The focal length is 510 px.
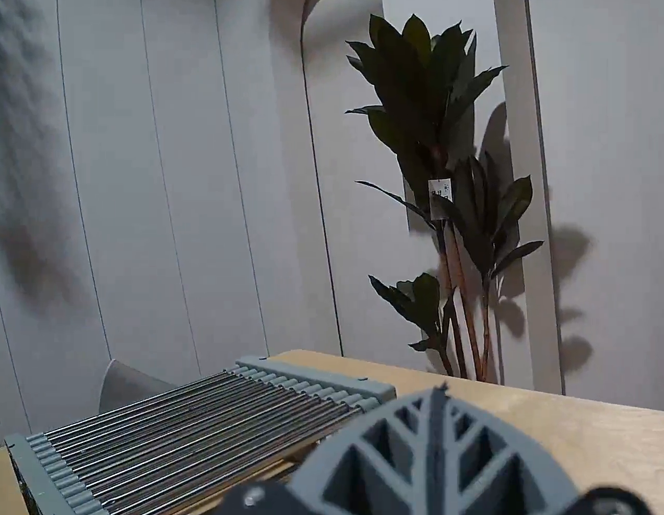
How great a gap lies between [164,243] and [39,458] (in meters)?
2.304

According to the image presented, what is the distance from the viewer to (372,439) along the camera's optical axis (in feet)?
0.288

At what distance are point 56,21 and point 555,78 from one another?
2.170 m

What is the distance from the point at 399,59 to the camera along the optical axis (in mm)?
1412

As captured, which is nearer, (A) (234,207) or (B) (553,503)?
(B) (553,503)

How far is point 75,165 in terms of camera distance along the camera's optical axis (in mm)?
2351

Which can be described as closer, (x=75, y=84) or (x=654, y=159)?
(x=654, y=159)

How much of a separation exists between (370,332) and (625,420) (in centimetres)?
209.8

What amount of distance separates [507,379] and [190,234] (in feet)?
5.637

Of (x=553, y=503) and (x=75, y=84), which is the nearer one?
(x=553, y=503)

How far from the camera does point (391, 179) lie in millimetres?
2203

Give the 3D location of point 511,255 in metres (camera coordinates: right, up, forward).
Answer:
(0.536, 0.006, 1.487)

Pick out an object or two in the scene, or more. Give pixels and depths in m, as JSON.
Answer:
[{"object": "grey slatted rack", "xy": [207, 434], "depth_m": 0.368}, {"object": "potted plant", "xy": [439, 146], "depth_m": 1.560}]

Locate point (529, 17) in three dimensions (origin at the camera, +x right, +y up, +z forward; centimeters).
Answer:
(64.1, 81.3, 158.6)

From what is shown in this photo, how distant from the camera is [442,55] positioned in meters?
1.391

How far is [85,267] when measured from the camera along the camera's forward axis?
2.364 m

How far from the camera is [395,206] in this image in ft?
7.225

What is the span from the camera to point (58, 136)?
2.313 meters
